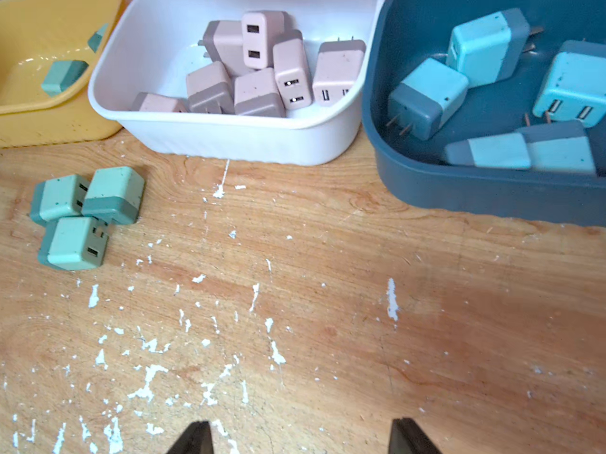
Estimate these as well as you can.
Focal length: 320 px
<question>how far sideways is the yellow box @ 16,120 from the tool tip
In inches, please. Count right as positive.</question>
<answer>-11.3</answer>
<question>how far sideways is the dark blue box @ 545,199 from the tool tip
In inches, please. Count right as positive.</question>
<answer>5.5</answer>
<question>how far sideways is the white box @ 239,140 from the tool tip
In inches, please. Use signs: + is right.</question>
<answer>-2.0</answer>
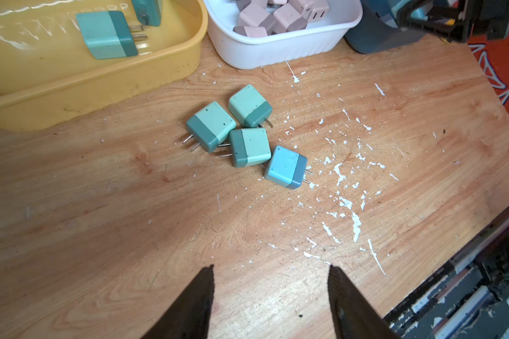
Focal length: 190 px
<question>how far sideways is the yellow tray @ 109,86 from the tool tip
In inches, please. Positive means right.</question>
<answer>-6.2</answer>
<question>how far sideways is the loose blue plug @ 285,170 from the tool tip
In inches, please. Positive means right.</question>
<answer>0.8</answer>
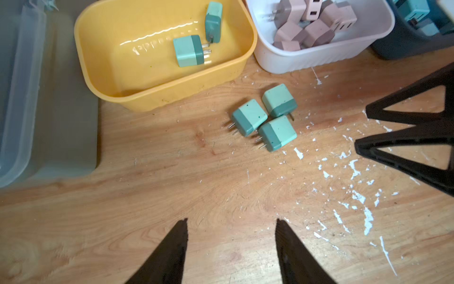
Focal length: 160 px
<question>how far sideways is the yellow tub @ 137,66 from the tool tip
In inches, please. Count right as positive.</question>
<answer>-6.4</answer>
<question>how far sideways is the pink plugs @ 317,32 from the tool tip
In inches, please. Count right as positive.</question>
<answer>6.4</answer>
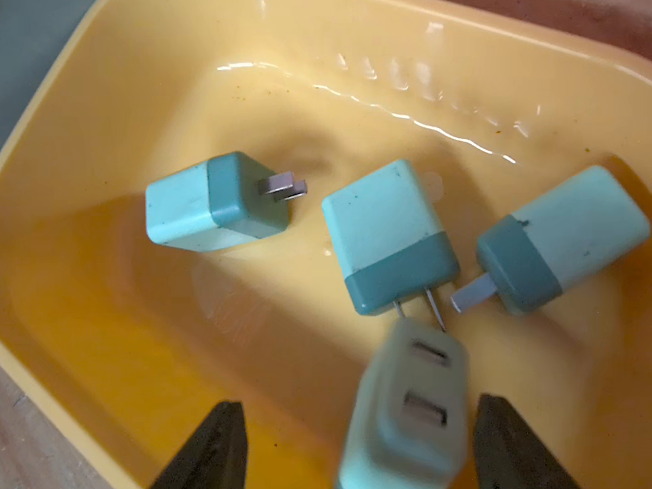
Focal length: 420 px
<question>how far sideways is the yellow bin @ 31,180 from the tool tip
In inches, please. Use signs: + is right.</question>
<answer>-5.5</answer>
